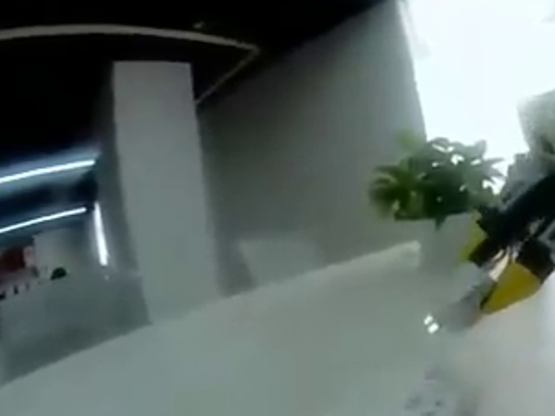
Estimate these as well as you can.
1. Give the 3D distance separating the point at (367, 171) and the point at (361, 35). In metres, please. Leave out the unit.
1.02
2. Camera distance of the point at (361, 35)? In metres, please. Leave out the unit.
2.59
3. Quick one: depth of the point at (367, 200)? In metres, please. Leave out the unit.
2.68
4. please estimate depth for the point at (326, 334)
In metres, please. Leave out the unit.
0.52
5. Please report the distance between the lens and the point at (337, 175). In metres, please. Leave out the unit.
2.83
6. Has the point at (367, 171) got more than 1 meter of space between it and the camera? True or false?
true
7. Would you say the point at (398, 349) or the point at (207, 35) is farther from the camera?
point at (207, 35)
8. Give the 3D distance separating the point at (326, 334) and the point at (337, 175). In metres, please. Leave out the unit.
2.38
